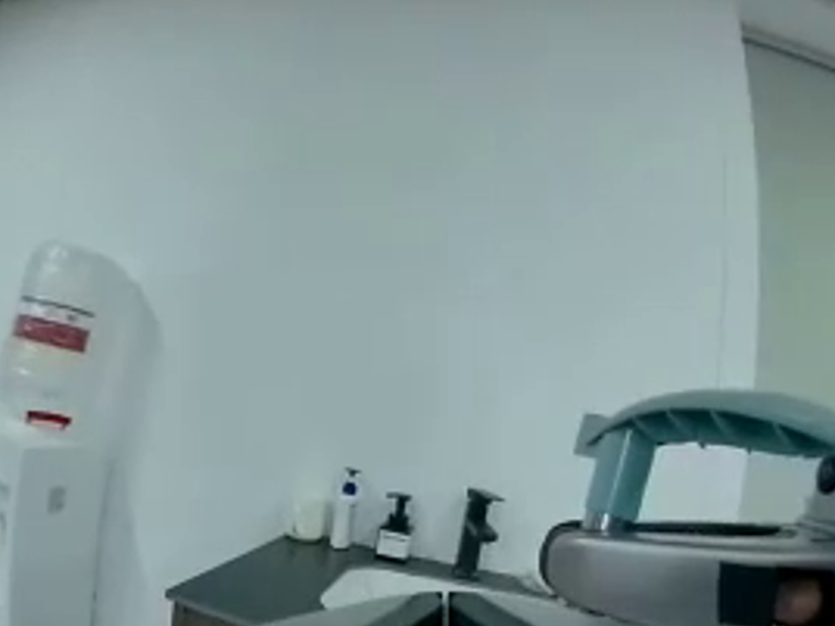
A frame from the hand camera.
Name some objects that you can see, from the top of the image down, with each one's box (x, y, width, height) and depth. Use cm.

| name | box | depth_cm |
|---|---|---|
| black faucet | [452, 489, 50, 90] | 87.8 |
| white sink | [321, 567, 221, 43] | 82.8 |

